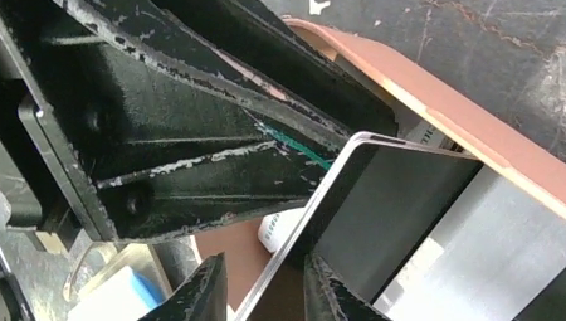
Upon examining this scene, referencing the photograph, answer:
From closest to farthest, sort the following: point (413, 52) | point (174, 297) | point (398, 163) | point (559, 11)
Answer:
point (174, 297) → point (398, 163) → point (559, 11) → point (413, 52)

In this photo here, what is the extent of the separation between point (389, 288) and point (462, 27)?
89 mm

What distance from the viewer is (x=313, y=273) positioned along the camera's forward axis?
124 millimetres

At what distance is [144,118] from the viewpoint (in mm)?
140

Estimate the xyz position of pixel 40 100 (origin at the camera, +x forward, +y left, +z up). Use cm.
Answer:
(12.0, 5.4, 1.3)

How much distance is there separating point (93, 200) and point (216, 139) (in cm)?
3.6

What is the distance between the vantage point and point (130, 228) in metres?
0.153

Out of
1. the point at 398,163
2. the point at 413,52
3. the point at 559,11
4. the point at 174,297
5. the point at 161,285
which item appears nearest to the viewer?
the point at 174,297

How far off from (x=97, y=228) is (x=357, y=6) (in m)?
0.125

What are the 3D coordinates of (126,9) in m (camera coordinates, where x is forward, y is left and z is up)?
(0.118, 0.033, 0.032)

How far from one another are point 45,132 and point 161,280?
17.9 centimetres

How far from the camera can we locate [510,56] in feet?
0.552

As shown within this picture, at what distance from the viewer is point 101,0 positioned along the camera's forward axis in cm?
11.2

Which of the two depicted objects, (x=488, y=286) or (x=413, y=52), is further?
(x=413, y=52)

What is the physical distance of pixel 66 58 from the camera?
0.415 ft

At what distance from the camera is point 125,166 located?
142mm

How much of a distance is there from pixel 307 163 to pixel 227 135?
22mm

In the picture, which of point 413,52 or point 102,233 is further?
point 413,52

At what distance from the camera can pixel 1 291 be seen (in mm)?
482

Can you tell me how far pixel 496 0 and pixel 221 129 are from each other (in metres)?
0.096

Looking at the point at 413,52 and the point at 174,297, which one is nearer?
the point at 174,297

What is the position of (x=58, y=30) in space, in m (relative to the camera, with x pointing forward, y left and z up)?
(0.118, 0.048, 0.028)

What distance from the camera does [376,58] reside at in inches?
6.30
